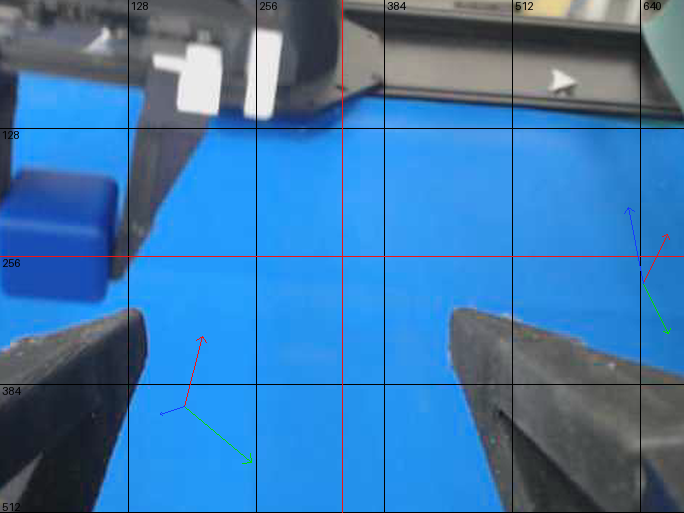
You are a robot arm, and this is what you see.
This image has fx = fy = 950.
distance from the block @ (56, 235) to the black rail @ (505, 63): 25 in
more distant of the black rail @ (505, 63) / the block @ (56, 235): the black rail
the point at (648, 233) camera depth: 27 in
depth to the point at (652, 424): 4 in
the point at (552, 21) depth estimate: 36 in
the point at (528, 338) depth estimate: 5 in
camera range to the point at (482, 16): 36 in
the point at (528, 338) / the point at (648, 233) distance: 23 in
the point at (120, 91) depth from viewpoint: 29 in
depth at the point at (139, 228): 13 in
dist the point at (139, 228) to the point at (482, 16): 26 in
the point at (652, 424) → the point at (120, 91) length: 27 in
